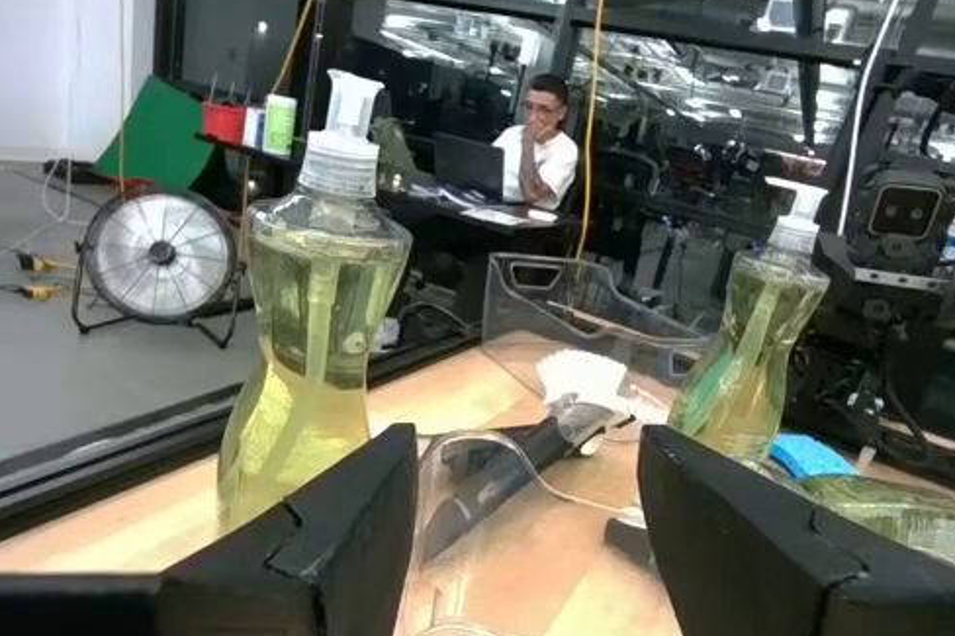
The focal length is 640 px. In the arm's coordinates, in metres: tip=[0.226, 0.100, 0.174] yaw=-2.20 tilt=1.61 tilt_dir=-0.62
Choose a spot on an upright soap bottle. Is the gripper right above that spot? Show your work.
Upright soap bottle: pixel (318, 323)
Spot straight below the gripper: below the picture
Gap right in the picture: about -0.064 m
Gap up in the picture: about 0.128 m
Picture right, in the arm's axes = (cos(yaw), sin(yaw)) = (cos(-2.20), sin(-2.20)) = (-0.589, -0.808)
Picture up, in the arm's axes = (-sin(yaw), cos(yaw)) = (0.808, -0.589)
Move = gap right * picture right + gap up * picture up = -0.064 * (-0.589, -0.808) + 0.128 * (0.808, -0.589) = (0.141, -0.024) m
New position = tip + move = (0.226, 0.100) + (0.141, -0.024) = (0.367, 0.076) m
Distance to move = sqrt(0.141^2 + (-0.024)^2) = 0.143 m
Lined up (within 0.02 m)? 0.143 >= 0.02, so no
